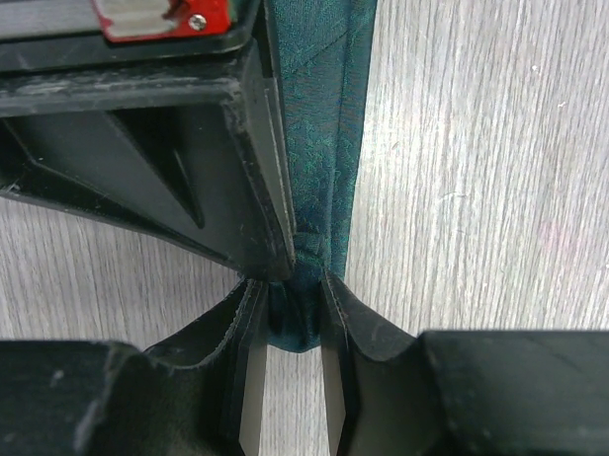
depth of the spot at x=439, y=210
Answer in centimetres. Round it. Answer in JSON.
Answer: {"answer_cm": 16}
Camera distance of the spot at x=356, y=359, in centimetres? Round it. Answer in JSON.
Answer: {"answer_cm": 6}
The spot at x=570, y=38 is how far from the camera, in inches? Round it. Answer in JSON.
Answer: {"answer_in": 6}
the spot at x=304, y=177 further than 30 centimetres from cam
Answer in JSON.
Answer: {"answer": false}
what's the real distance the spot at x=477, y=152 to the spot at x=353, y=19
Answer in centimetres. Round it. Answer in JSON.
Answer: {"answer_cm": 7}
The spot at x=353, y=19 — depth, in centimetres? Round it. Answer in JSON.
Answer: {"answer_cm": 13}
